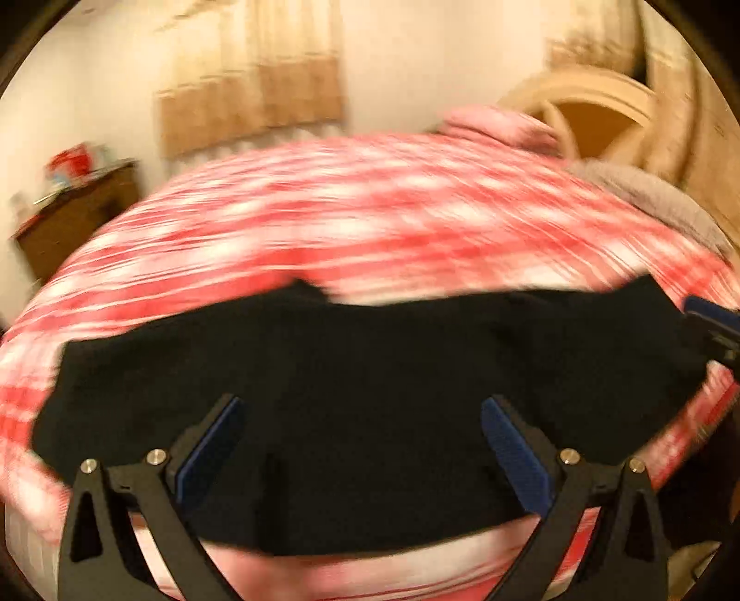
1. What is the distance between the camera and the point near x=370, y=416? Tell me briefly.
The depth of the point near x=370, y=416 is 14.4 centimeters.
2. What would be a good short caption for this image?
Gripper over black fabric on a plaid bed
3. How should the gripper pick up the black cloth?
Pinch an edge and lift gently
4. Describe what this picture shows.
A dark two-jawed gripper with blue pads is held over a black piece of cloth spread on a bed with a red and white plaid cover, with curtains and a wooden cabinet in the background.
5. Who is nearer to the camera, the spot at pixel x=379, y=470 or the spot at pixel x=405, y=187? Answer in a sentence.
The spot at pixel x=379, y=470 and the spot at pixel x=405, y=187 differ in depth, and the closer of them is the spot at pixel x=379, y=470.
